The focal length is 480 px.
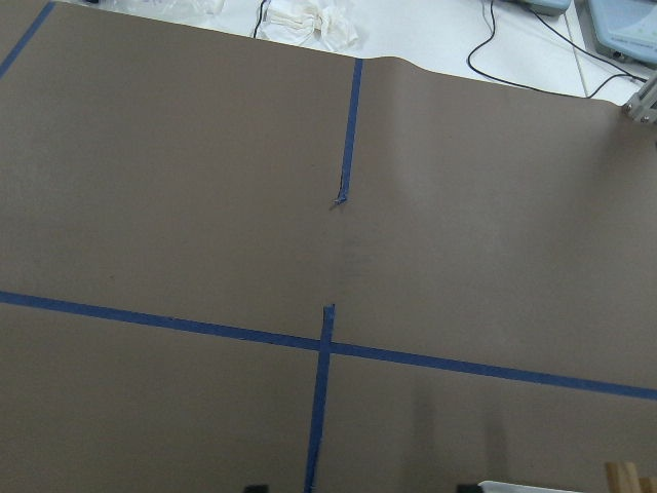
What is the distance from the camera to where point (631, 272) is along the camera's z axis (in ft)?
1.649

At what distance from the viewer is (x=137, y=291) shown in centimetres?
42.1

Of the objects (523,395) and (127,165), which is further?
(127,165)

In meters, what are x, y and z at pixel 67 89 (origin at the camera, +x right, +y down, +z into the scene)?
(-0.293, -0.178, 0.532)

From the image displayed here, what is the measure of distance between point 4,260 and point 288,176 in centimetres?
27.4

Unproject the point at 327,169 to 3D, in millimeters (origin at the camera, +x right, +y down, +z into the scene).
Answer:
(-1, -87, 522)

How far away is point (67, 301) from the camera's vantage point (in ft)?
1.339

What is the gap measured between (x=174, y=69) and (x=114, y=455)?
16.89 inches

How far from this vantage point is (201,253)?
449 millimetres

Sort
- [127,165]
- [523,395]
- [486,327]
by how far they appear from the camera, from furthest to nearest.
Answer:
1. [127,165]
2. [486,327]
3. [523,395]

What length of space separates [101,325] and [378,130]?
0.360m

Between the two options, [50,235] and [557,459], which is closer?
[557,459]

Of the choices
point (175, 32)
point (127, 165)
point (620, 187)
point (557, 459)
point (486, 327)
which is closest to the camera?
point (557, 459)

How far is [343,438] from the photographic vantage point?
0.380 metres

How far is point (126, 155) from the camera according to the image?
49.6 cm

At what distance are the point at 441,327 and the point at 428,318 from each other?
0.014m

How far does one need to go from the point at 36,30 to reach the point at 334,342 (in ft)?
1.720

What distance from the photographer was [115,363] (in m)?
0.387

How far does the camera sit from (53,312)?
40.2 centimetres

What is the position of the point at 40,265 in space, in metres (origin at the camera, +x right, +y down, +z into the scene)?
(-0.255, 0.014, 0.422)

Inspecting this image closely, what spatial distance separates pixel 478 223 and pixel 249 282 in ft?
0.821

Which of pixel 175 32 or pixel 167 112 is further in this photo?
pixel 175 32

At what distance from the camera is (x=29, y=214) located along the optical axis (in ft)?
1.463
